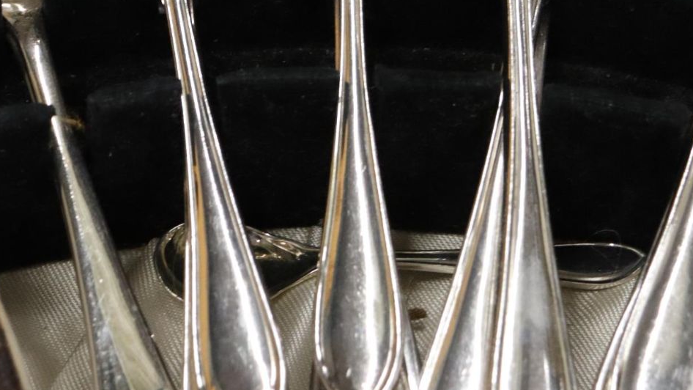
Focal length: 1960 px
**Please report the distance between the lens and the silver spoon near (425, 260). (Unit: millimetres) No need to be exact. Don't use digits.**
four hundred ten millimetres

**How long would the silver spoon near (425, 260) be if I held it up to a ruler, in millimetres? No need to be exact. Don't use digits.**
one hundred two millimetres

**What distance is there between the fork handle near (355, 242) and the silver spoon near (425, 260), in millimetres? No need to be exact. Don't use digits.**
forty millimetres

**Guess how far the fork handle near (355, 242) is from the lens. (Unit: millimetres) No need to be exact. Don't use digits.**
three hundred seventy-three millimetres

